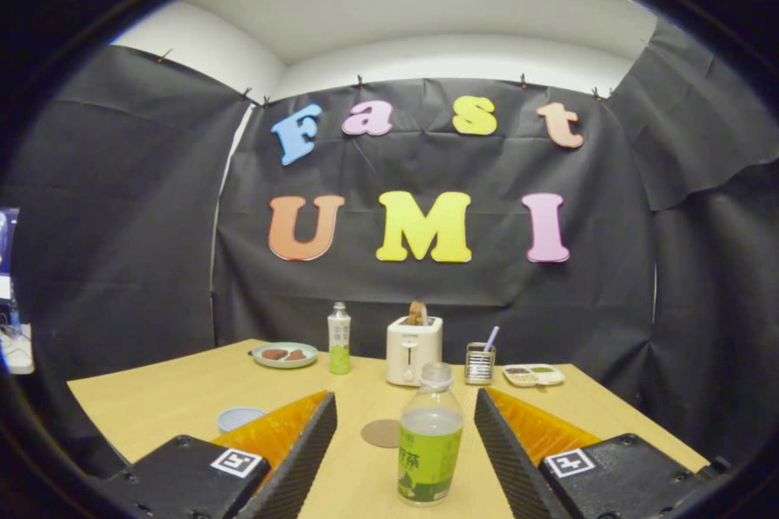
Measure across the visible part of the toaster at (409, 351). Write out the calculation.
Physical span ≈ 12.7 cm
Opposite edges: (387, 351), (441, 352)
Span in the image = √((441 − 387)² + (352 − 351)²) = 54 px
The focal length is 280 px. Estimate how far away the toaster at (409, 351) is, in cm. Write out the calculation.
Distance from the camera = focal length × physical span ÷ span in the image = 280 × 12.7 ÷ 54 = 65.9 cm
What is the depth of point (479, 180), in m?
0.937
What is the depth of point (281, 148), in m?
1.039
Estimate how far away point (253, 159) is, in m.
1.044
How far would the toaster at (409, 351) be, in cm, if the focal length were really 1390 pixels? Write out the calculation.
Distance from the camera = focal length × physical span ÷ span in the image = 1390 × 12.7 ÷ 54 = 326.9 cm
